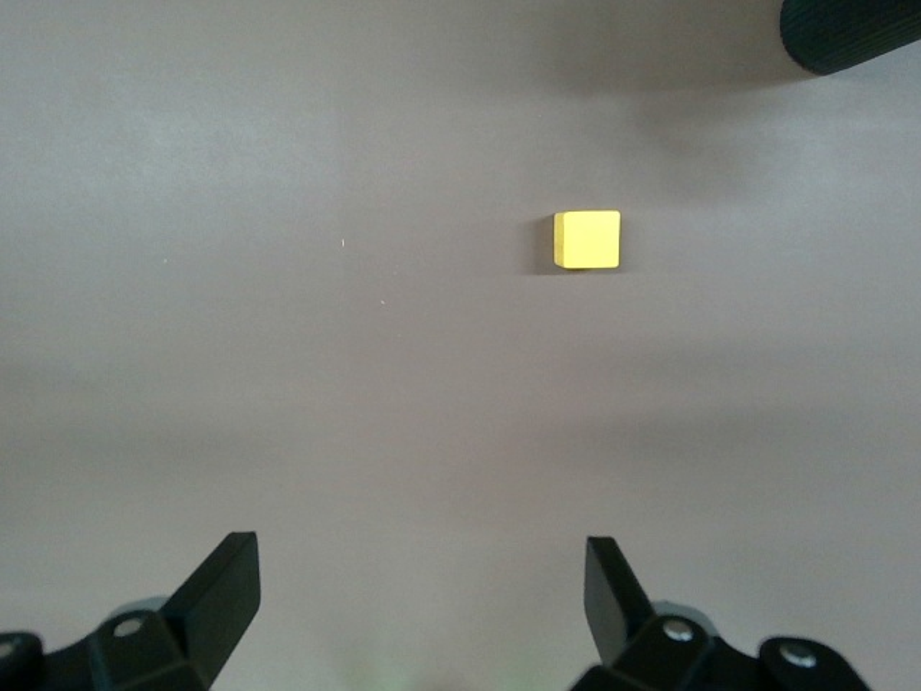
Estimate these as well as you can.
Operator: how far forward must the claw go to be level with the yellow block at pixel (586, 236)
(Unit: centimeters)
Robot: Around 33.8 cm
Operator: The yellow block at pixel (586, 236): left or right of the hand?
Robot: Right
